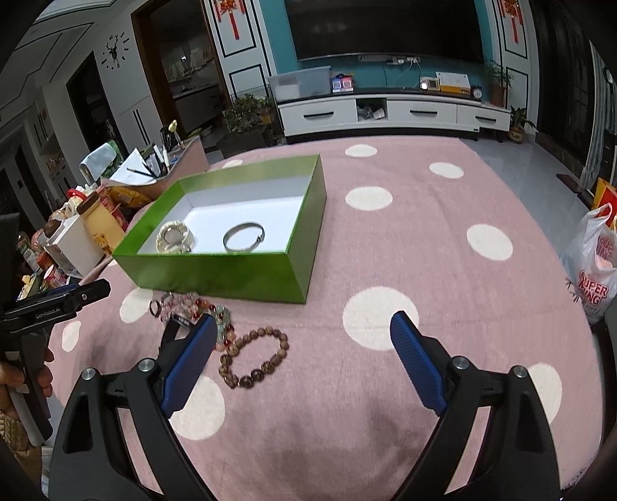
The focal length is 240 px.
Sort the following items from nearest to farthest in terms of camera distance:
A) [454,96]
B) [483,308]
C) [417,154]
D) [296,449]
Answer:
[296,449], [483,308], [417,154], [454,96]

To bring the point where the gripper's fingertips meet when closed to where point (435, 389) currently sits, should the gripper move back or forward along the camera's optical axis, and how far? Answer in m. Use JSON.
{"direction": "back", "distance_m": 0.069}

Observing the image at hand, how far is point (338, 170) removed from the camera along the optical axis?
0.433 metres

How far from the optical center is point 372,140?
20.60 inches

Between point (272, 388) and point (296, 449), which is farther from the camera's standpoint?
point (272, 388)

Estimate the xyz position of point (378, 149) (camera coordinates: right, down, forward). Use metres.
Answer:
(0.164, -0.225, 0.480)

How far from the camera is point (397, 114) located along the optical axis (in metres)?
1.504

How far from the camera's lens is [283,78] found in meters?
1.445

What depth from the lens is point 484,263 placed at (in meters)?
0.220

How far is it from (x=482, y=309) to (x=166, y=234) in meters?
0.436

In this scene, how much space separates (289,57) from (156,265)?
2096 mm

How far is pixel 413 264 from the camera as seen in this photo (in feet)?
0.799

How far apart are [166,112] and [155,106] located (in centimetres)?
16.4

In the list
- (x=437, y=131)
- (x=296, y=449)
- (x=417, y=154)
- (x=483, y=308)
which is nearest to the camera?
(x=296, y=449)

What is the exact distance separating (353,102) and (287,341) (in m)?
1.804

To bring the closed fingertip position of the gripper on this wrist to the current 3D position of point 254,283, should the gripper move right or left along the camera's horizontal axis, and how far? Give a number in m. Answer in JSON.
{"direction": "left", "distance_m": 0.050}

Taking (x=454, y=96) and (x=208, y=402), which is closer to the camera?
(x=208, y=402)

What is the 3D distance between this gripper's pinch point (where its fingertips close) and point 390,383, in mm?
103

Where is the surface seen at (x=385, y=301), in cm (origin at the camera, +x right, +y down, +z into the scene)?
(7.8, 5.0, 22.0)

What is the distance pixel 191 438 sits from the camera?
0.475 feet

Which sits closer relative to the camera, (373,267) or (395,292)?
(395,292)

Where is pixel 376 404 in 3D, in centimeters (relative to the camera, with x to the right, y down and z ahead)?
(5.6, 12.1, 15.2)

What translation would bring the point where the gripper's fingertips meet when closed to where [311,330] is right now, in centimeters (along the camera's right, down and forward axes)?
(0.5, 3.9, 8.4)

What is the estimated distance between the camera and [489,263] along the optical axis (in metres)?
0.217

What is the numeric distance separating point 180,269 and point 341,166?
350 millimetres

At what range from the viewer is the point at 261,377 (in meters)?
0.183

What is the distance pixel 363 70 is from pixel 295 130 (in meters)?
0.815
